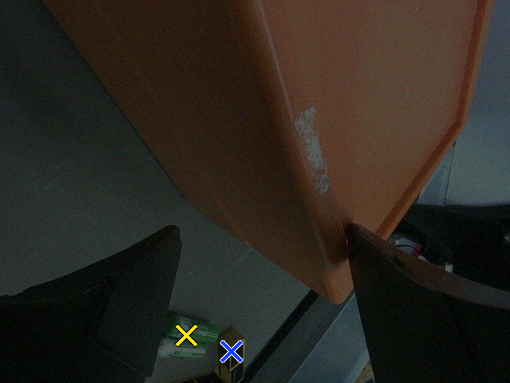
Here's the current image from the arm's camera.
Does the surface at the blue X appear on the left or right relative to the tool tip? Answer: left
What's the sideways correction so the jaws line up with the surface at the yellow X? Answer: 6.9 cm left
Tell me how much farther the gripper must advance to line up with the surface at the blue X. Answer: 0.6 cm
